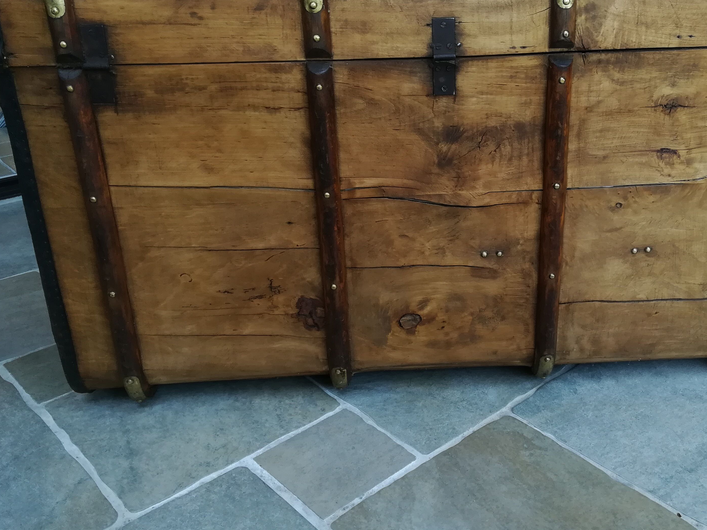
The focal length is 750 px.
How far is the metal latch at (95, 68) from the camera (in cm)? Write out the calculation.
Opposite edges: (90, 23), (104, 104)
Real span: about 10.0 cm
Span in the image = sqrt((104 - 90)^2 + (104 - 23)^2) = 82 px
Distance = focal length * real span / span in the image = 750 * 10.0 / 82 = 91.5 cm
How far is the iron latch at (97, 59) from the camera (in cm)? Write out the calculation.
Opposite edges: (90, 23), (104, 104)
Real span: about 9.9 cm
Span in the image = sqrt((104 - 90)^2 + (104 - 23)^2) = 82 px
Distance = focal length * real span / span in the image = 750 * 9.9 / 82 = 90.5 cm
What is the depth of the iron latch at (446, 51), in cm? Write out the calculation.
Opposite edges: (444, 17), (446, 95)
Real span: about 9.8 cm
Span in the image = sqrt((446 - 444)^2 + (95 - 17)^2) = 78 px
Distance = focal length * real span / span in the image = 750 * 9.8 / 78 = 94.2 cm
